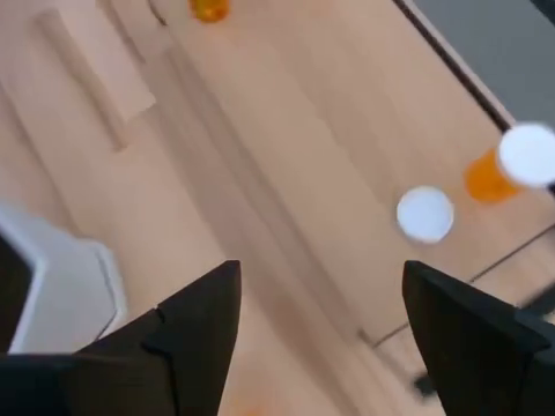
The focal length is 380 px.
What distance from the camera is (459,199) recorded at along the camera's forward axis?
0.32 meters

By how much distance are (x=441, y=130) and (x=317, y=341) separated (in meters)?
0.22

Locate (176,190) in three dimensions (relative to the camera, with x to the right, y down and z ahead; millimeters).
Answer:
(-101, -18, 380)

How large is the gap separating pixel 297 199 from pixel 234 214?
77 millimetres

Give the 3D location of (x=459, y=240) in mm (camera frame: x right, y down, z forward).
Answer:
(152, 28, 308)

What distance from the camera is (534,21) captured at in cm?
127.4

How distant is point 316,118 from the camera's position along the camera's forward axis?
13.33 inches

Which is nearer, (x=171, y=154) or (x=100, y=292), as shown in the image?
(x=100, y=292)

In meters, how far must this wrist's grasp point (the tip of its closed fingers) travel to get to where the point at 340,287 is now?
0.20

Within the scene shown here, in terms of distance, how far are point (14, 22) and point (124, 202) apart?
261mm

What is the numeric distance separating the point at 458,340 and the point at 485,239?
268mm

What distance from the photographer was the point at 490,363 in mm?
66

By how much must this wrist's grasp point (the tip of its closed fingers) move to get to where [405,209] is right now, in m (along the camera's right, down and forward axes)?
(0.094, -0.018, 0.204)

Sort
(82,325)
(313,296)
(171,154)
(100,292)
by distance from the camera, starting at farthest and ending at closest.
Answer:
(171,154), (313,296), (100,292), (82,325)

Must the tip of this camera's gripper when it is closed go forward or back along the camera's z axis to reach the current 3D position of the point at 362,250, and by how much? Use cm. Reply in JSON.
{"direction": "forward", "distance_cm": 20.2}

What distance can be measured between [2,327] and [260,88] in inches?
10.51

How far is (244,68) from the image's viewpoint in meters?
0.35

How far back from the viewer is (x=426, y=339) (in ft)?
0.30

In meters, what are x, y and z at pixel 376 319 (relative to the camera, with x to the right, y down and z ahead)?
(0.079, 0.090, 0.298)

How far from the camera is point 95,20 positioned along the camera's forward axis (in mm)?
431

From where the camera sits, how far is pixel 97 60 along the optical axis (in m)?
0.42

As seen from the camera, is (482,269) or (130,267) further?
(130,267)

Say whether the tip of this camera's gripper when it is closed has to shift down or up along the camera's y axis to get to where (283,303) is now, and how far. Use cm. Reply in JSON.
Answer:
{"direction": "down", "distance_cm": 7.0}

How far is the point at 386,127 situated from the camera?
333 mm

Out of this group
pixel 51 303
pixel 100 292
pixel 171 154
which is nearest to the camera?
pixel 51 303

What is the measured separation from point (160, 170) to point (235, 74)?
122mm
